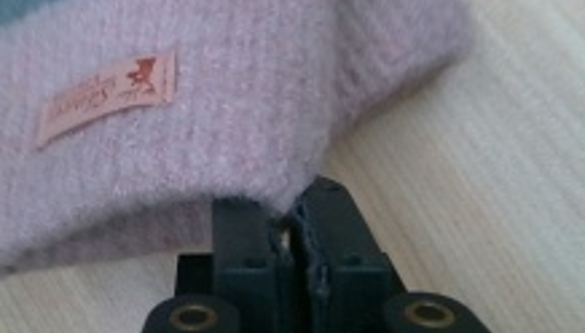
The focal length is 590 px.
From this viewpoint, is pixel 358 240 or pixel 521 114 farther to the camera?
pixel 521 114

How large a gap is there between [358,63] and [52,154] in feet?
0.232

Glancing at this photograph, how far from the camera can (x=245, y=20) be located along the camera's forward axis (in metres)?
0.121

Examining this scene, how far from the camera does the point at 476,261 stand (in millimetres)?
138

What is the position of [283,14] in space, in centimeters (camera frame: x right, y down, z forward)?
(-0.2, -3.1, 11.9)

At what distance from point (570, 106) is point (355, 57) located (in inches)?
2.02

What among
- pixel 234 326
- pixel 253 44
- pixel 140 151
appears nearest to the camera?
pixel 234 326

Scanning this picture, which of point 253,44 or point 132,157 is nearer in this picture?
point 132,157

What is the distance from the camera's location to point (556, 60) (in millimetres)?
145

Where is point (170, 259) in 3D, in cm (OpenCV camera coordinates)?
(-2.9, 2.2, 13.7)

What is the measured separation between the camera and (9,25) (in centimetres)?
13.5

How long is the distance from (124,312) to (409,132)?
80mm

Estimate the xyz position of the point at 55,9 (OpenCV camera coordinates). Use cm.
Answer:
(-5.6, -3.7, 13.3)

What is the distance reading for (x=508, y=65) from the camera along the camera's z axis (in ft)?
0.474

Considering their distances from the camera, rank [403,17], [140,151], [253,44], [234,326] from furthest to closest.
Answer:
[403,17], [253,44], [140,151], [234,326]

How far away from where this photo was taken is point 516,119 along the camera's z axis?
14.3cm

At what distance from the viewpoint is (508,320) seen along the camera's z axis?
13.7 cm

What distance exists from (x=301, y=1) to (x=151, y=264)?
70 millimetres

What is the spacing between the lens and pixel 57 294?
137 millimetres

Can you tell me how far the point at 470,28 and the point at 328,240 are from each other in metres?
0.086

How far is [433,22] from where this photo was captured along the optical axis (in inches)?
5.54

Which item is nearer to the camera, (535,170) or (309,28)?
(309,28)

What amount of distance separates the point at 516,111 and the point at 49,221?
0.108 metres
